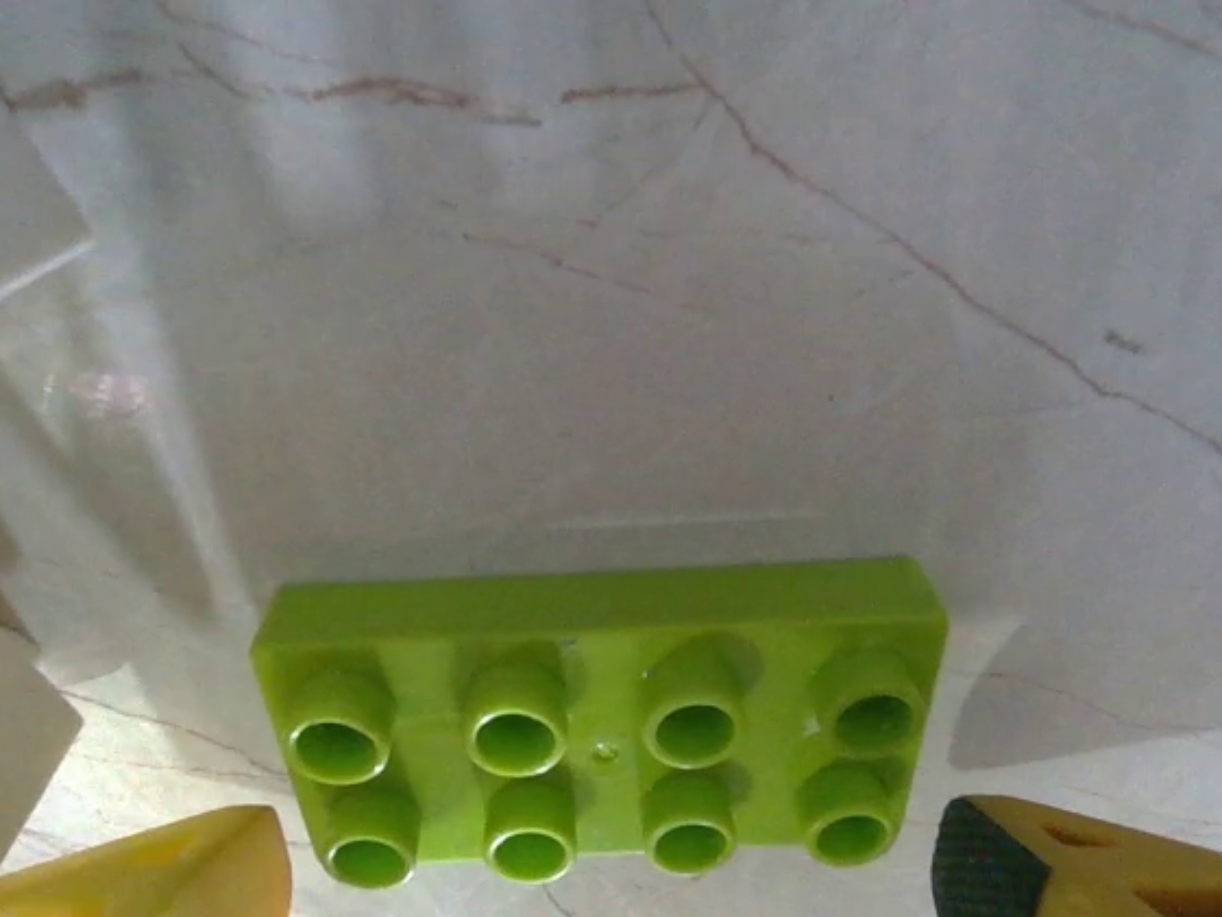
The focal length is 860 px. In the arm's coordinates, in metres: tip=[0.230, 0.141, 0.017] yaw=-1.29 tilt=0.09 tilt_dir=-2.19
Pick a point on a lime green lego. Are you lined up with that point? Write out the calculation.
Lime green lego: at (600, 730)
Where the gripper would land: (613, 848)
Gap right in the image ~ -0.001 m
Gap up in the image ~ 0.018 m
Image right, in the arm's axes = (cos(yaw), sin(yaw)) = (cos(-1.29), sin(-1.29)) = (0.277, -0.961)
Image up, in the arm's axes = (-sin(yaw), cos(yaw)) = (0.961, 0.277)
Move = gap right * image right + gap up * image up = -0.001 * (0.277, -0.961) + 0.018 * (0.961, 0.277) = (0.017, 0.006) m
Goal = tip + move = (0.230, 0.141) + (0.017, 0.006) = (0.247, 0.147) m
Length of the move = sqrt(0.017**2 + 0.006**2) = 0.018 m
Lined up (within 0.02 m)? 0.018 < 0.02, so yes
